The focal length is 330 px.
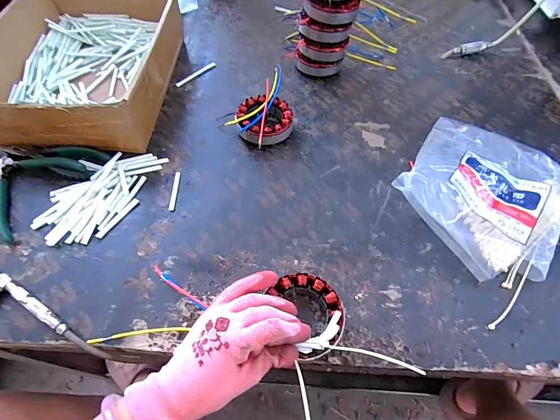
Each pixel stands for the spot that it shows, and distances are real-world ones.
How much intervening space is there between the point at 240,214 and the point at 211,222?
0.126 feet

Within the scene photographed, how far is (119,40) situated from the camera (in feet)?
1.94

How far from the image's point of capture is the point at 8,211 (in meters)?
0.41

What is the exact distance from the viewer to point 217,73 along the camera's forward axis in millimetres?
593

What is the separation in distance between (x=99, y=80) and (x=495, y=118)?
2.182ft

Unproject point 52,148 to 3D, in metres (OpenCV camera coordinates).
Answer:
(-0.314, -0.085, 0.449)

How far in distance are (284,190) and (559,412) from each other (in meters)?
0.91

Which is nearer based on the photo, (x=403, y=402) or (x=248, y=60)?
(x=248, y=60)

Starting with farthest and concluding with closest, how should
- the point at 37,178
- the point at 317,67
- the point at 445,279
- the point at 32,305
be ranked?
the point at 317,67 > the point at 37,178 > the point at 445,279 > the point at 32,305

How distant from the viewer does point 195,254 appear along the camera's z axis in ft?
1.30

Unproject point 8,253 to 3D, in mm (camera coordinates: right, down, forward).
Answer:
(-320, 51, 383)

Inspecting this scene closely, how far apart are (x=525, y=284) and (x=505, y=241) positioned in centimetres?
5.4

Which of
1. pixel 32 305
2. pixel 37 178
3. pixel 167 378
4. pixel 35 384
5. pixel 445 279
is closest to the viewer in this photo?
pixel 167 378

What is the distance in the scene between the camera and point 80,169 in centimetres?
41.9

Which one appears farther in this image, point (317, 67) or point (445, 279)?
point (317, 67)

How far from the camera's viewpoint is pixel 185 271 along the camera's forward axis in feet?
1.25

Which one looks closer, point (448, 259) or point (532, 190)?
point (448, 259)

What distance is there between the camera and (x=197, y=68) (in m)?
0.60

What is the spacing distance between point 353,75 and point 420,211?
335 millimetres

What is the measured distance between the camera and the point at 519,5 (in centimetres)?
73.2

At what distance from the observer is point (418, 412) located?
0.79 meters

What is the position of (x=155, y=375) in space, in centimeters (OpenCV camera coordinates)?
(-10.8, 14.3, 28.1)

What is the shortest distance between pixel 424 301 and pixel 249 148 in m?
0.31
